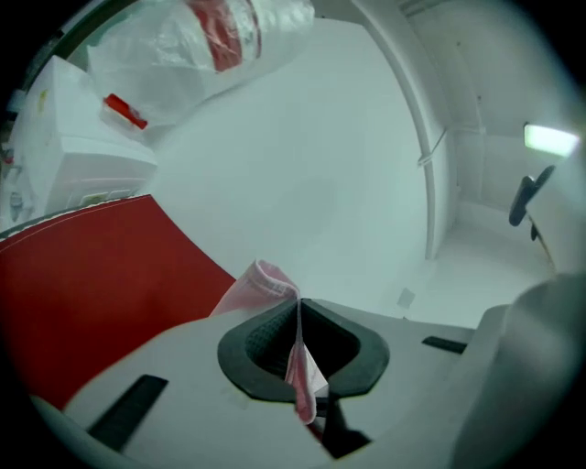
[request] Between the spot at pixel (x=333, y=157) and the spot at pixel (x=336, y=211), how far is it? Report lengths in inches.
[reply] 8.2
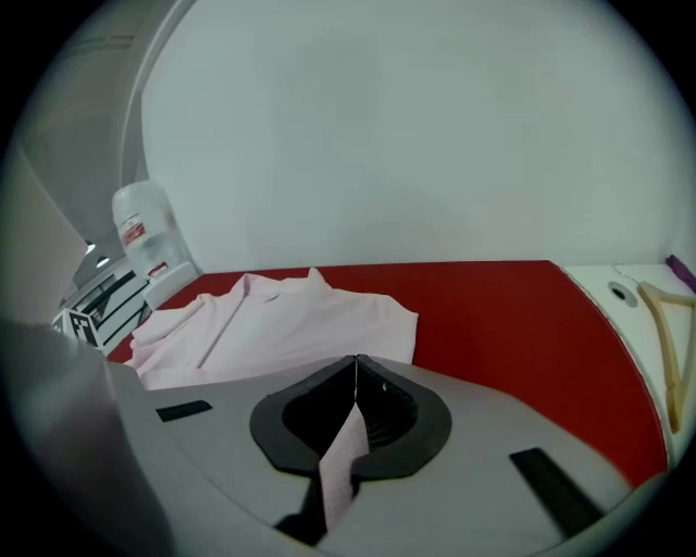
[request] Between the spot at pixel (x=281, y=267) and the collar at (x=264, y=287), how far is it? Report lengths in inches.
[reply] 4.5
